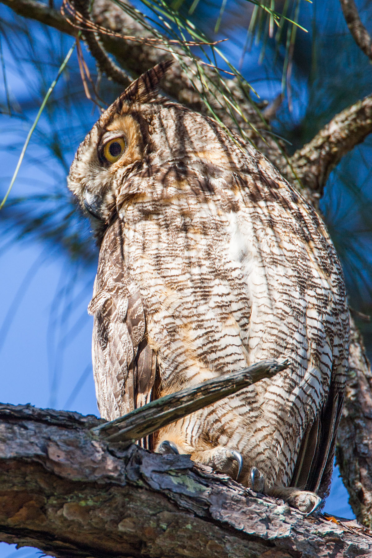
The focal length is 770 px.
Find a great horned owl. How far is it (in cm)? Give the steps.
Pixel: (212, 290)
Edge pixels: (125, 92), (306, 507)
Size in pixels = √((306 - 125)² + (507 - 92)²) = 453 px
Actual size ≈ 44.0 cm
Depth = focal length × actual size / size in pixels = 770 × 44.0 / 453 = 74.8 cm
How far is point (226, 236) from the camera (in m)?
0.74
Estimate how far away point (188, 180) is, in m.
0.77
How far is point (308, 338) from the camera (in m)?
0.73
